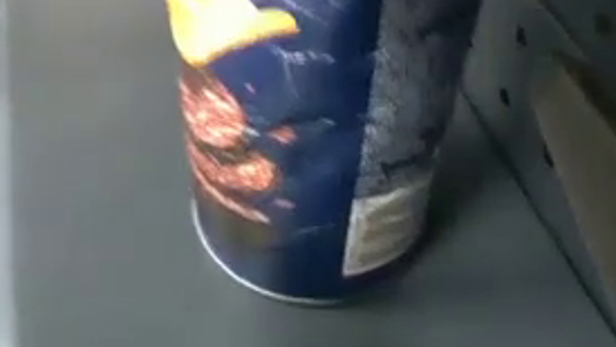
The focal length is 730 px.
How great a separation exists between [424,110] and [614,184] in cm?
5.1

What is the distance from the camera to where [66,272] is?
0.724ft

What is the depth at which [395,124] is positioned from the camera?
15.2 centimetres

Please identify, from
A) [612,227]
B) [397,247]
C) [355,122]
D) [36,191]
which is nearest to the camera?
[612,227]

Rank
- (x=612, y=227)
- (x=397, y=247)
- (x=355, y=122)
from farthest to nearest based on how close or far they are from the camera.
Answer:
(x=397, y=247), (x=355, y=122), (x=612, y=227)

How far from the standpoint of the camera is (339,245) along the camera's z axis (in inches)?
7.28

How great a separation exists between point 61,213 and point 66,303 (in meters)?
0.032

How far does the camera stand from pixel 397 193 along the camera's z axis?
17.4 cm

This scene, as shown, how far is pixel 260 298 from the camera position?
0.218 m

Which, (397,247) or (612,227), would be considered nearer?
(612,227)

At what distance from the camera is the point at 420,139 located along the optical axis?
16.1cm

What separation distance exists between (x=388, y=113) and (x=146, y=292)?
105mm

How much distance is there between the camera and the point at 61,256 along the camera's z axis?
8.81 inches

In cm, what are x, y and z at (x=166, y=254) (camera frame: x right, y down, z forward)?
(-4.4, 2.5, 22.5)

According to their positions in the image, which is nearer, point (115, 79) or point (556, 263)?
point (556, 263)

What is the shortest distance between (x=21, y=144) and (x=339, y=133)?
0.146m

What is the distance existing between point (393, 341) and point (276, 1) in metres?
0.118

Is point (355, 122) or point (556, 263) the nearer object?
point (355, 122)

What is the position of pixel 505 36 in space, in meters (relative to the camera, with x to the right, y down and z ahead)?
(0.060, -0.043, 0.237)

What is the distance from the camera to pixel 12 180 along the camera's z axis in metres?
0.240

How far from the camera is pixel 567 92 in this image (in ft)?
0.388

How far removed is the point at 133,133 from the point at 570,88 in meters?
0.170

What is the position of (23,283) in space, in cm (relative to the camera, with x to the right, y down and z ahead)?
(-8.6, 3.3, 21.8)
